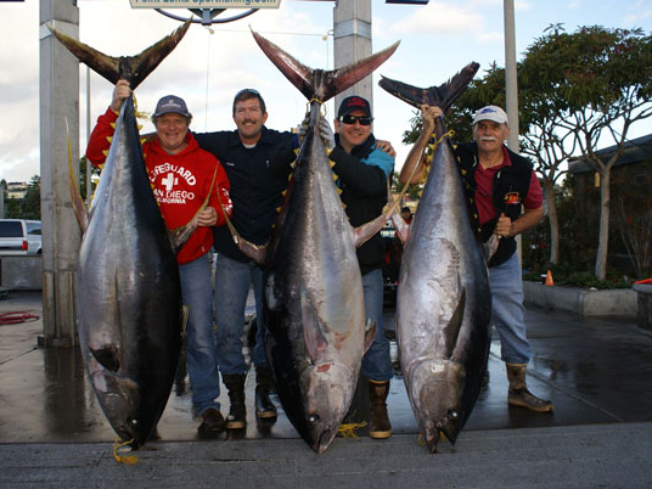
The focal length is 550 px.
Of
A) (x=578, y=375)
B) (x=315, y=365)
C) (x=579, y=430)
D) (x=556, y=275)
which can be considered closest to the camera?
(x=315, y=365)

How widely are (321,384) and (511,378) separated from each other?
164cm

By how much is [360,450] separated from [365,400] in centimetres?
93

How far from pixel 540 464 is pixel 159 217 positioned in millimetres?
2144

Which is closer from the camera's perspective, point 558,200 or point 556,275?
point 556,275

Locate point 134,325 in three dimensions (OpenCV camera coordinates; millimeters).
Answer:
(-834, 352, 2372)

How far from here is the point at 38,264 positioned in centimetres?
1225

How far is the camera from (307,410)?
234 cm

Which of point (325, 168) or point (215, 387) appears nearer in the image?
point (325, 168)

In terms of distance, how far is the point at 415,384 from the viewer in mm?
2416

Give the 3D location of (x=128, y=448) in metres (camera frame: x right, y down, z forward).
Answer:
(-0.99, 1.02, 2.73)

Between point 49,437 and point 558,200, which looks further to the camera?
point 558,200

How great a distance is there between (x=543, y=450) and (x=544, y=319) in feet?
14.8

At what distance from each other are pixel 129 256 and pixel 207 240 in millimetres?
730

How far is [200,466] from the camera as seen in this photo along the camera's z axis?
8.49 ft

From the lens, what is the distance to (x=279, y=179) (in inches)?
126

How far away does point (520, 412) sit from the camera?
3.30m

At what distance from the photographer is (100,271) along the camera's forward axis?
7.86 ft

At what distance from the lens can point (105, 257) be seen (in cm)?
242

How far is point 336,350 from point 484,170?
161cm

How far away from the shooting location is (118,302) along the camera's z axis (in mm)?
2367

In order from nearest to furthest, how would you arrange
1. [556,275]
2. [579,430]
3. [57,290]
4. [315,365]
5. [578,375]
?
[315,365], [579,430], [578,375], [57,290], [556,275]

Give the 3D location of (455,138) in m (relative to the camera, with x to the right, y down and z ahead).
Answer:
(2.52, -2.07, 10.68)
